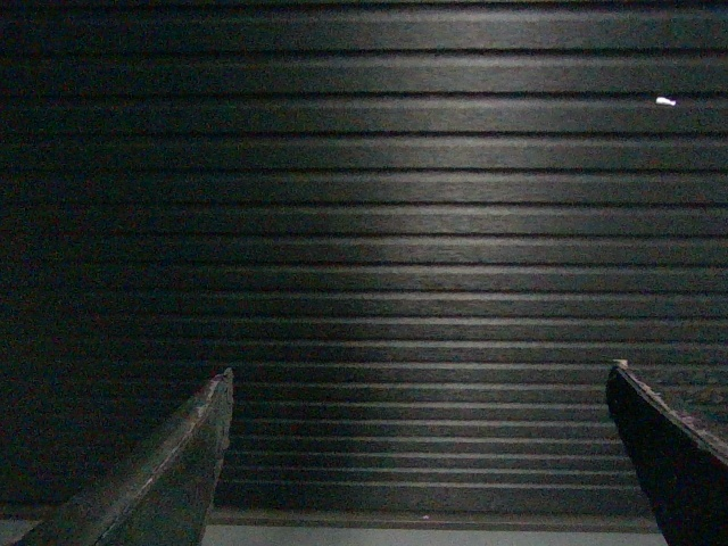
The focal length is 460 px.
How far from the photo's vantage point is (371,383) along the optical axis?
1.293 ft

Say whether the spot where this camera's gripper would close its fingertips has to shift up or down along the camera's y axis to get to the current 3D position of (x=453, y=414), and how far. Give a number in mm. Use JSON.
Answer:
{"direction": "down", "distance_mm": 97}

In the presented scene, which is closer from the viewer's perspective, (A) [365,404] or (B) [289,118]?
(B) [289,118]

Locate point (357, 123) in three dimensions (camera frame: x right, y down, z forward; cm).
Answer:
(-0.9, -9.7, 27.8)

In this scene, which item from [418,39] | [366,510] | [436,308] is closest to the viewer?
[418,39]

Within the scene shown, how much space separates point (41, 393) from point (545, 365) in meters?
0.428

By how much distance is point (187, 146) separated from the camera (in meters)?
0.290

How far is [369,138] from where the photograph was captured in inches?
11.13

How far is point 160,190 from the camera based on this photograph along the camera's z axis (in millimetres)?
301

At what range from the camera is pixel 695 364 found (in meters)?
0.382

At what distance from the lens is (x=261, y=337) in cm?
36.1

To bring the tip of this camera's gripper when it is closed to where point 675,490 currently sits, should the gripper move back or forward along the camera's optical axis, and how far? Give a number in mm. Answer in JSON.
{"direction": "back", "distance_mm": 23}

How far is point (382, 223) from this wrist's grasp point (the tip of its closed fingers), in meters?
0.214

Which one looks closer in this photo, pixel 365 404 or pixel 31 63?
pixel 31 63

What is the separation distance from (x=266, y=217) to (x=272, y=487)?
0.295 meters

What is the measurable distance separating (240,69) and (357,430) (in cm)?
31.7

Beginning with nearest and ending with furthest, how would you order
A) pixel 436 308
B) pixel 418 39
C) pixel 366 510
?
pixel 418 39 → pixel 436 308 → pixel 366 510

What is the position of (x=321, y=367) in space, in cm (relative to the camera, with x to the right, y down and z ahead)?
(-4.3, 7.2, 38.4)

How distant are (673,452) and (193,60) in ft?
0.947

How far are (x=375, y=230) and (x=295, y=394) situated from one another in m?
0.175

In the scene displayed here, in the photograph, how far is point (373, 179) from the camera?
292 mm

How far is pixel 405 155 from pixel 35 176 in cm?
24.0

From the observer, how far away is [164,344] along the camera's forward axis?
36.4 cm

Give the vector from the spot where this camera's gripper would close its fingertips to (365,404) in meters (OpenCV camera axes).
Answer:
(-0.016, 0.087, 0.309)

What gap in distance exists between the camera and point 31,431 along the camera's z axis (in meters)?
0.416

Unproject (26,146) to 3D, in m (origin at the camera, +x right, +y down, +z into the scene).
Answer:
(-0.219, -0.086, 0.287)
